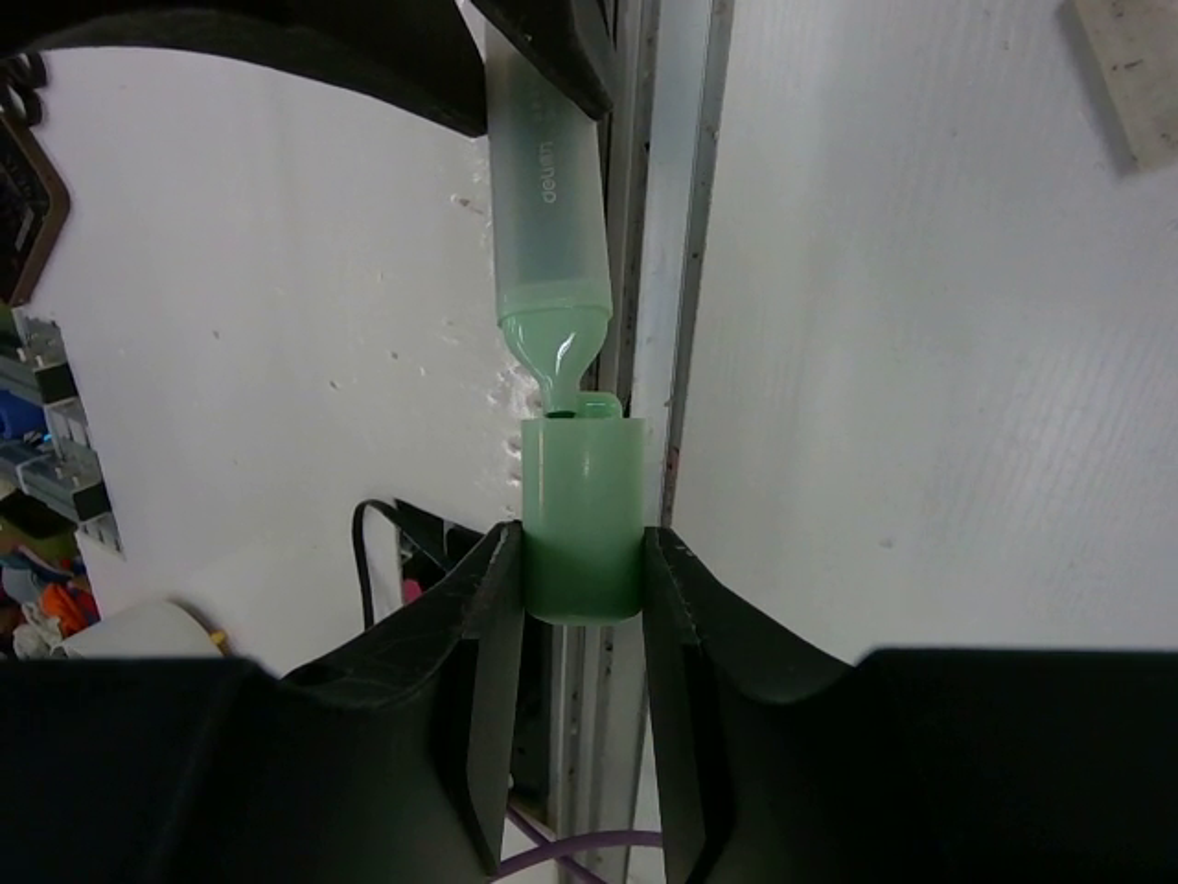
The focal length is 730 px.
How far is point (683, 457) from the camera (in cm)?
32.7
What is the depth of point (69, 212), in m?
0.527
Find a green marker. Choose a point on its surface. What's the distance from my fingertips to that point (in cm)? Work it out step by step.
Where the fingertips would meet: pixel (583, 540), depth ≈ 14.9 cm
Green marker: pixel (582, 452), depth ≈ 13.5 cm
Ahead = object depth - fingertip depth = 13.5 - 14.9 = -1.4 cm
Right of the fingertips ≈ 0.0 cm
Down from the fingertips ≈ -1.8 cm
Total distance = √(ahead² + right² + down²) = √((-1.4)² + 0.0² + (-1.8)²) = 2.3 cm
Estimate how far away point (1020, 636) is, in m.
0.274
